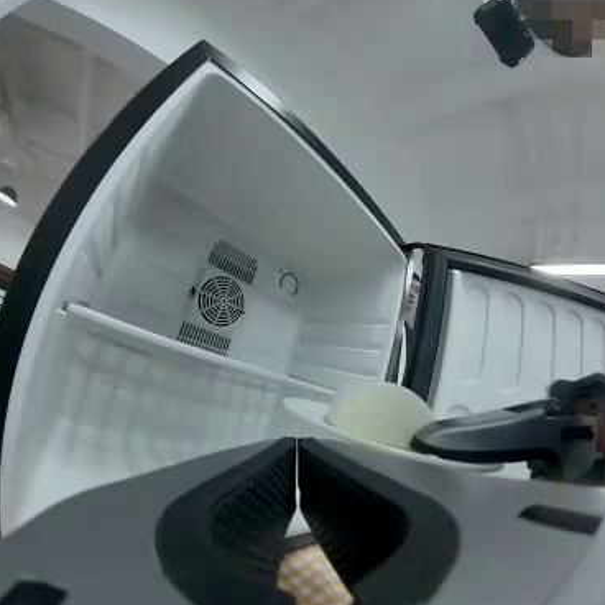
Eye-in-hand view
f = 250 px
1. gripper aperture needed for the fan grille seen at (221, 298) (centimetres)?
I'd estimate 7.7 centimeters.
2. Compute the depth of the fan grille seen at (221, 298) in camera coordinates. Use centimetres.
Approximately 39.4 centimeters.
